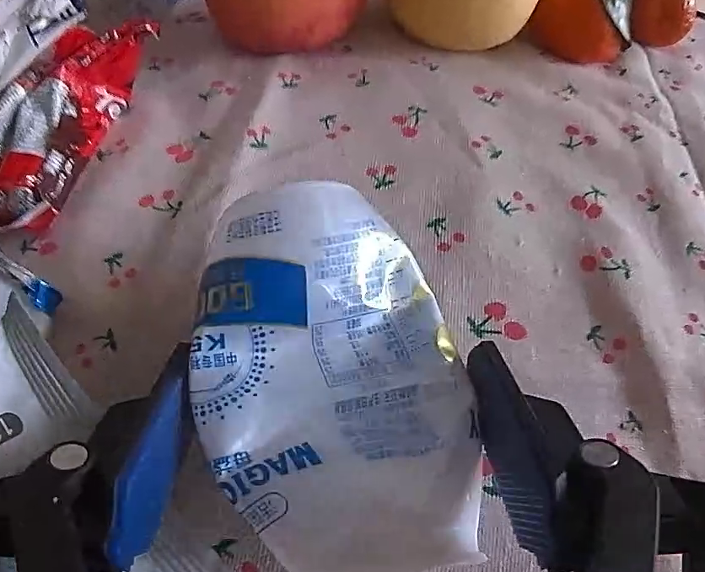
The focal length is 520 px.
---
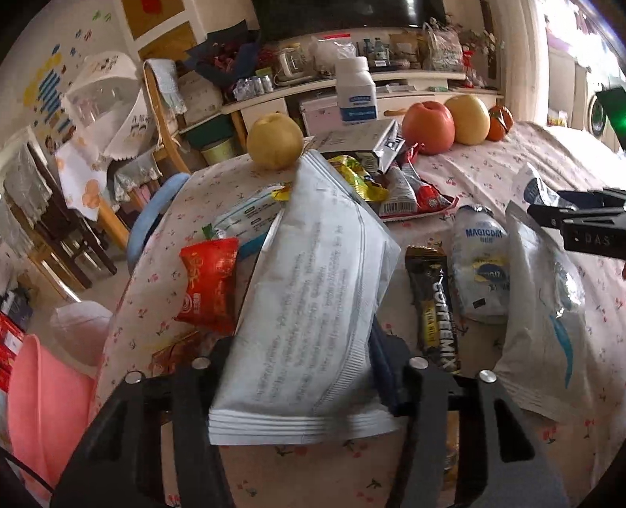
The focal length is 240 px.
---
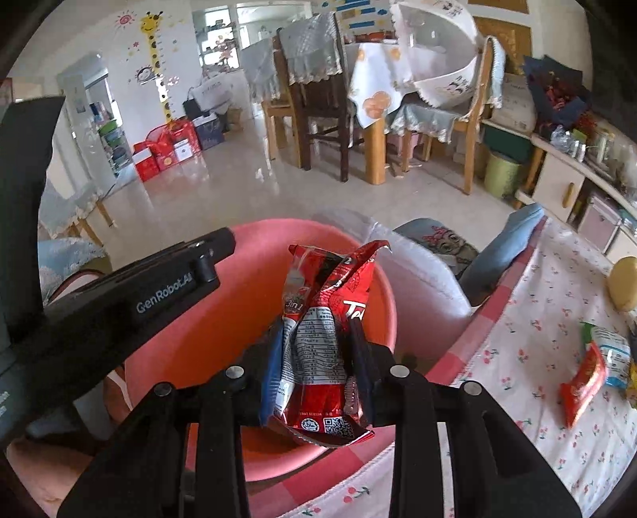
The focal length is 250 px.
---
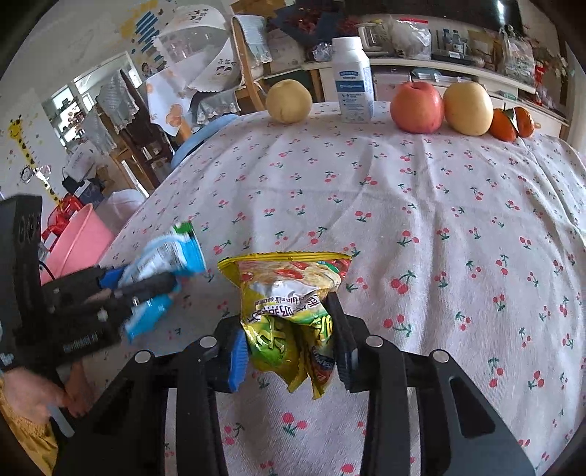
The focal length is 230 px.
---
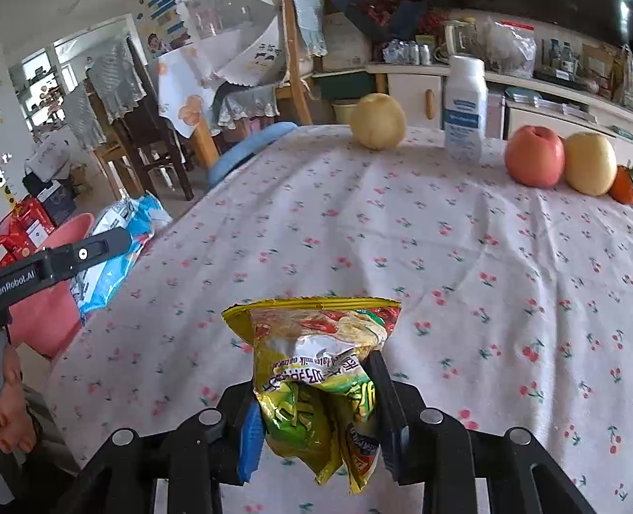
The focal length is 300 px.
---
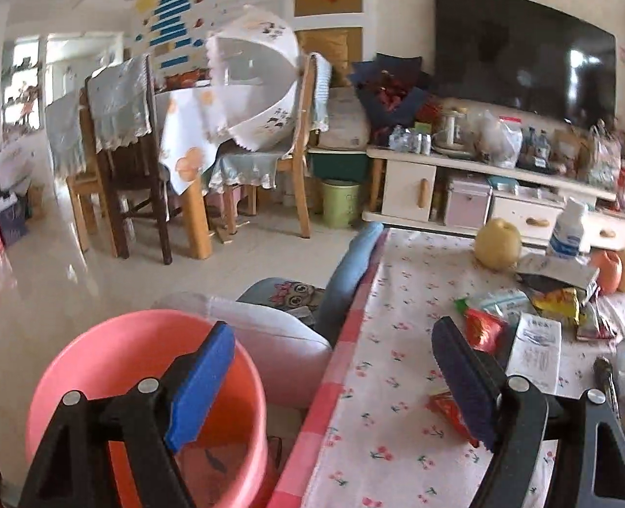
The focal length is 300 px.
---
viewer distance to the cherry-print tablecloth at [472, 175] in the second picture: 23 centimeters.
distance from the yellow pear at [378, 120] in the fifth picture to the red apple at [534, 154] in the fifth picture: 20 centimeters.
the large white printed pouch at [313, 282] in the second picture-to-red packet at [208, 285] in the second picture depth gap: 8 centimeters.
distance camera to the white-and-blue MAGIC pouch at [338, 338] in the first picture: 10 centimeters.
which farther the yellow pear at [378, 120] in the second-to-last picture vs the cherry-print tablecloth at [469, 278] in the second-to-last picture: The yellow pear.
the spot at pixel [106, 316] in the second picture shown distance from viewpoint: 20 centimeters.
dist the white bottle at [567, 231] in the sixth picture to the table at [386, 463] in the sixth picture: 41 centimeters.
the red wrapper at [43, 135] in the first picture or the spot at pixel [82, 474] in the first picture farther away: The red wrapper at [43, 135] in the first picture.
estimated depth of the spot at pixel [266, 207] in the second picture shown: 21 centimeters.
